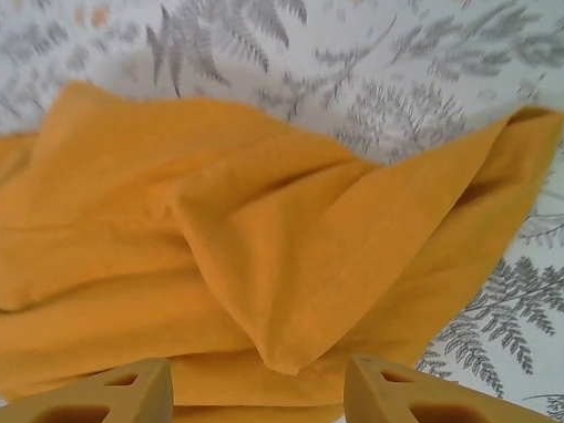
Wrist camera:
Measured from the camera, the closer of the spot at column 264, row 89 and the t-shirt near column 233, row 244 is the t-shirt near column 233, row 244.
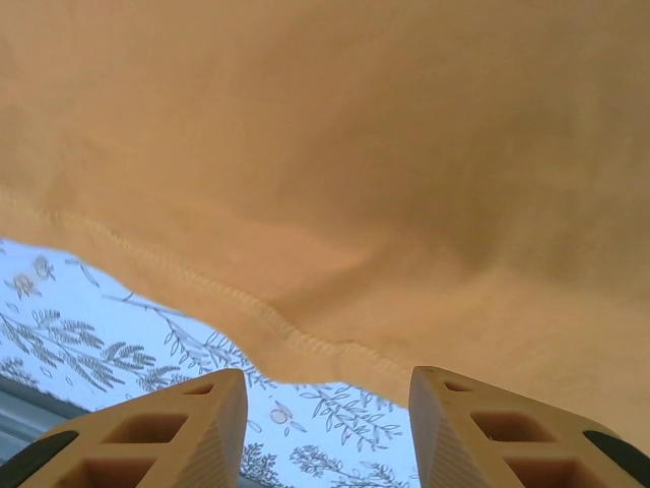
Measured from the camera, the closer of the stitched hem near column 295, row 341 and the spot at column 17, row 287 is the stitched hem near column 295, row 341.
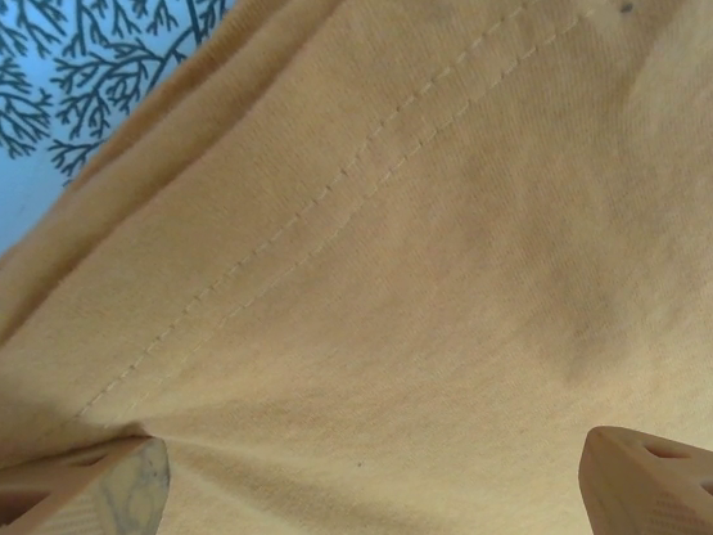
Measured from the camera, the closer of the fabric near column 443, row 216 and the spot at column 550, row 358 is the fabric near column 443, row 216.
